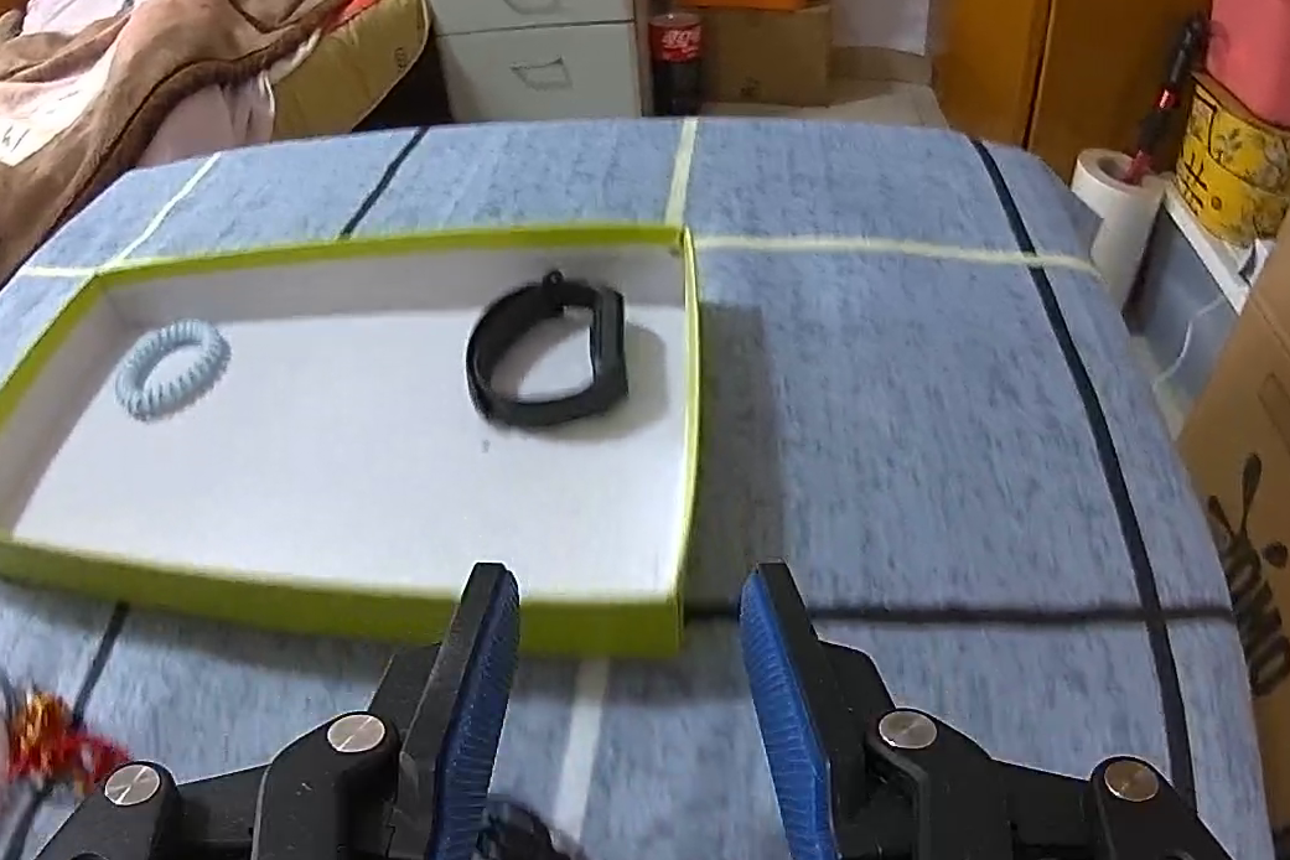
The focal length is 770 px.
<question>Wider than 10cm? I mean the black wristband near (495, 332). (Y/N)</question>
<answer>N</answer>
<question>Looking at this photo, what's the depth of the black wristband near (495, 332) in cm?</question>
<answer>25.8cm or so.</answer>
